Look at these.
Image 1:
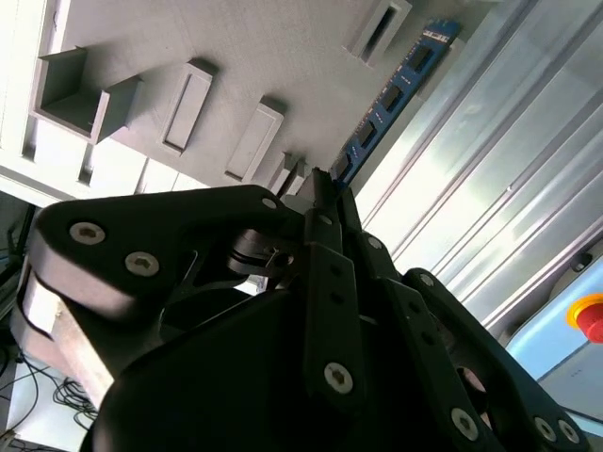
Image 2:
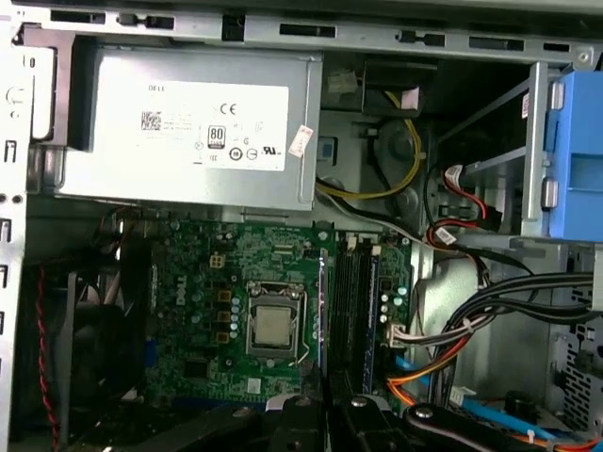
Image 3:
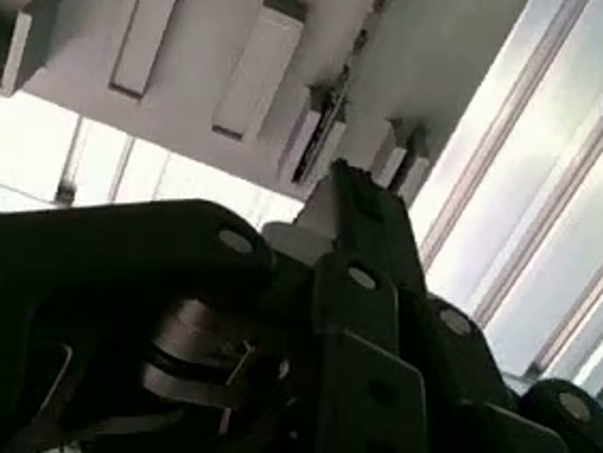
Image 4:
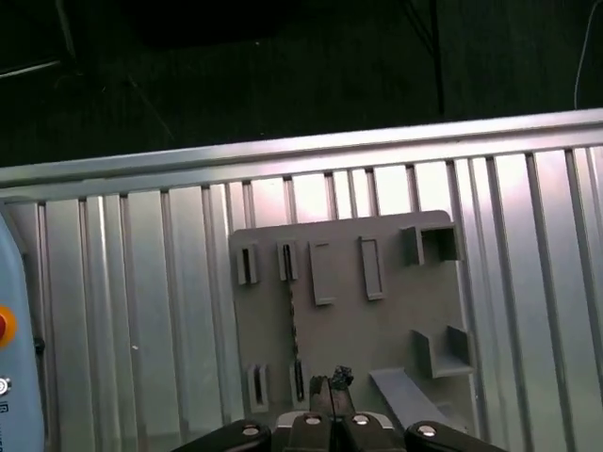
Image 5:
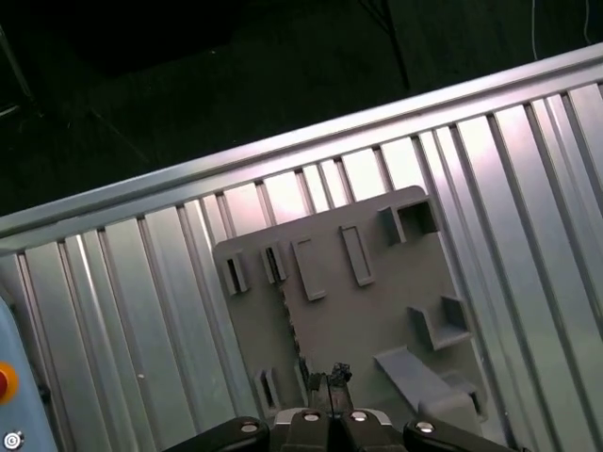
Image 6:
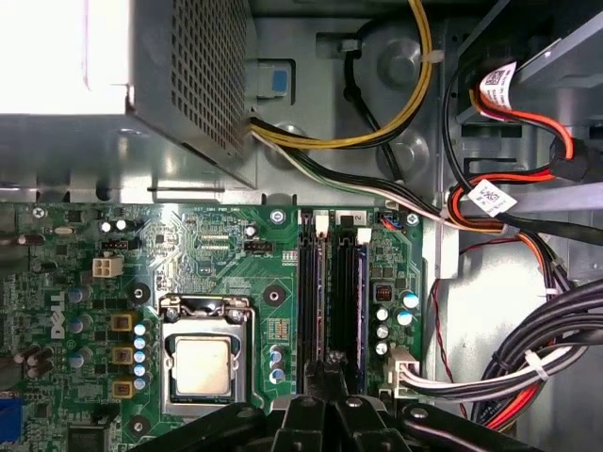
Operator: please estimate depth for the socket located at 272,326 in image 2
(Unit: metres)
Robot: The socket located at 272,326 in image 2 sits about 0.325m away.
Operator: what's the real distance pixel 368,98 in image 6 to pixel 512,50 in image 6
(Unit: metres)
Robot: I'd say 0.084m.
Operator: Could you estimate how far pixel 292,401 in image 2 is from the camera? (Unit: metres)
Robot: The camera is 0.109m from pixel 292,401 in image 2.
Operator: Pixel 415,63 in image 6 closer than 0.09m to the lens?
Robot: no
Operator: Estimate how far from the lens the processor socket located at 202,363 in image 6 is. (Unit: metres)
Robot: 0.200m or so.
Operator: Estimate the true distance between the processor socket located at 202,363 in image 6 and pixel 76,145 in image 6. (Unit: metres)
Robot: Around 0.143m.
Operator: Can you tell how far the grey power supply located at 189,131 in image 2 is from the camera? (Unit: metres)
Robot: About 0.189m from the camera.
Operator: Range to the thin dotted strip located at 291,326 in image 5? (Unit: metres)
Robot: Maybe 0.341m.
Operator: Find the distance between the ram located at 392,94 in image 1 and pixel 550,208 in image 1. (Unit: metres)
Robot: Looks like 0.197m.
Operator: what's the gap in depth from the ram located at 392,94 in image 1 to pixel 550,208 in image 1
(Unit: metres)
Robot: Estimated 0.122m.
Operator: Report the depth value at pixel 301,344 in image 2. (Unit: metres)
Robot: 0.328m or so.
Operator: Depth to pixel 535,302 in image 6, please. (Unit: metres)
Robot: Estimated at 0.219m.
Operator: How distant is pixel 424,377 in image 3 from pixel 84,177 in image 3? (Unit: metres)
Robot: Close to 0.280m.
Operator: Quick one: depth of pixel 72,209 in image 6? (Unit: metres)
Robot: It's about 0.206m away.
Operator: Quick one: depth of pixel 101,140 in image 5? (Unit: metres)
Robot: About 1.152m from the camera.
